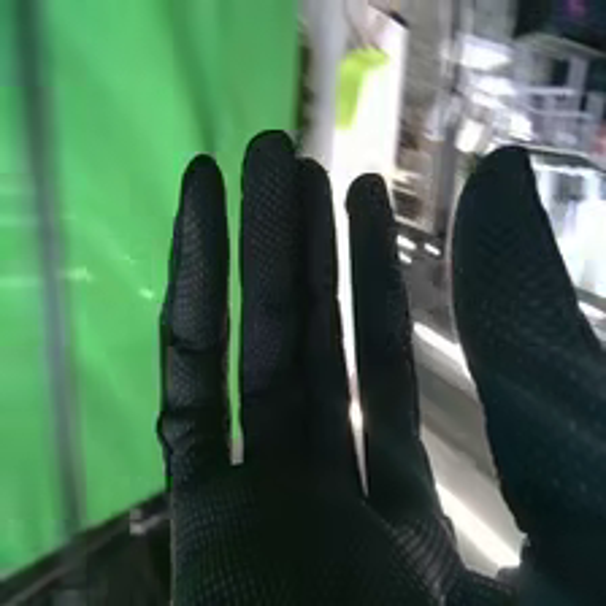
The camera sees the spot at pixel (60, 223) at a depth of 938mm.
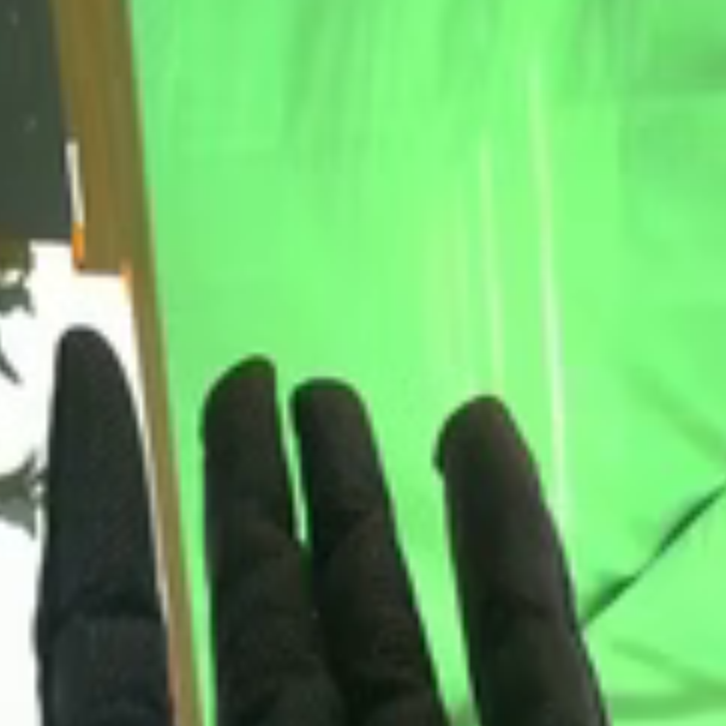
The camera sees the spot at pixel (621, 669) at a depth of 1372mm.
